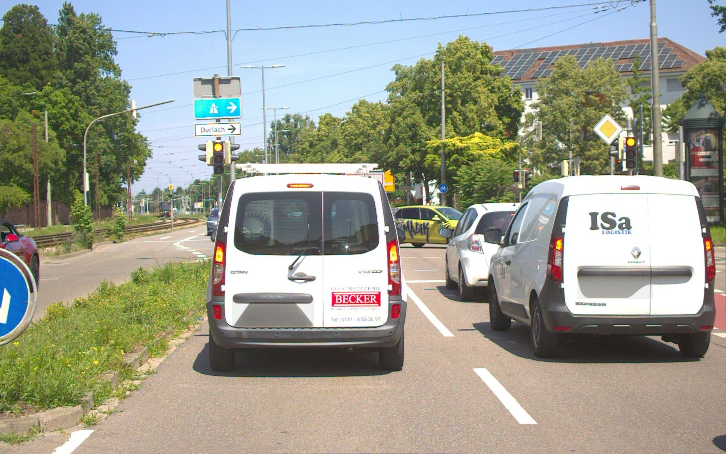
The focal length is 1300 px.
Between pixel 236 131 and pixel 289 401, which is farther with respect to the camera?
pixel 236 131

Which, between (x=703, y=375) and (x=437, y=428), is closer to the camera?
(x=437, y=428)

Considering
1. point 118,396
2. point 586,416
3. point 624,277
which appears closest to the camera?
point 586,416

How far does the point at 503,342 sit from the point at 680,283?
8.86 ft

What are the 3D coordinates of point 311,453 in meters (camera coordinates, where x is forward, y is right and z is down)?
(7.93, -0.30, 1.41)

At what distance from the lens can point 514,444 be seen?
322 inches

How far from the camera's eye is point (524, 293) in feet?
45.9

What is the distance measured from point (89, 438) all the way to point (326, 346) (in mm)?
3033

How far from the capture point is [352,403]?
32.3ft

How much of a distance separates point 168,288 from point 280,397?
26.3ft

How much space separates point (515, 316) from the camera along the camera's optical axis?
15131 mm

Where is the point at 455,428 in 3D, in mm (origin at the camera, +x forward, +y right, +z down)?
(8785, 641, 1385)

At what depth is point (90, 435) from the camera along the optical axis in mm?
8530

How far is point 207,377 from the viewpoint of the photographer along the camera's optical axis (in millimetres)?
11294

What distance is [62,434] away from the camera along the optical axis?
8.63m

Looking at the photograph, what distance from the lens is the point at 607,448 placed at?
26.5 feet

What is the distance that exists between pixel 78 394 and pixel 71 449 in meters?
1.19

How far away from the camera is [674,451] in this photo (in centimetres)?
791

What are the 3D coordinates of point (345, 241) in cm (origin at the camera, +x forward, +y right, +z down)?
(1120, -13, 17)

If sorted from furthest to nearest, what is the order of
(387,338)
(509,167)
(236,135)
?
(509,167) → (236,135) → (387,338)

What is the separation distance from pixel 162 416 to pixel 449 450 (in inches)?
94.7

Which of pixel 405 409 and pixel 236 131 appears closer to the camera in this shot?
pixel 405 409

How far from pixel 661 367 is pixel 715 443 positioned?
12.8ft
